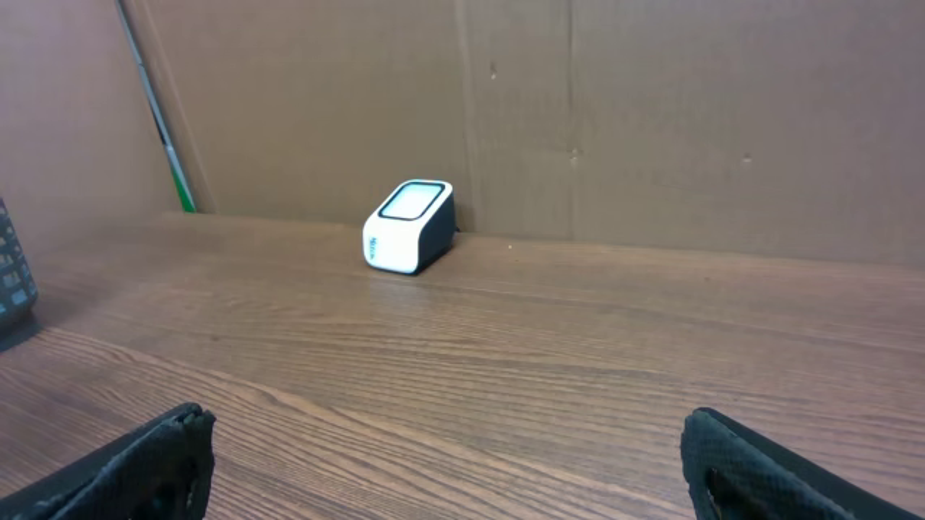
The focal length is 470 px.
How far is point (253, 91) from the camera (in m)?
0.810
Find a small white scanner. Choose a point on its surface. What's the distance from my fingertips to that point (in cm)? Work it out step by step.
Where the fingertips would meet: pixel (457, 430), depth: about 9.5 cm
Small white scanner: pixel (409, 230), depth: about 58.1 cm
Forward = object depth - fingertip depth = 58.1 - 9.5 = 48.6 cm
Right of the fingertips: about -6.0 cm
Down from the fingertips: about -6.9 cm
Straight-line distance = sqrt(forward^2 + right^2 + down^2) = sqrt(48.6^2 + (-6.0)^2 + (-6.9)^2) = 49.5 cm
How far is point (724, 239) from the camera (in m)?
0.561
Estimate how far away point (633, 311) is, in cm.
47.2
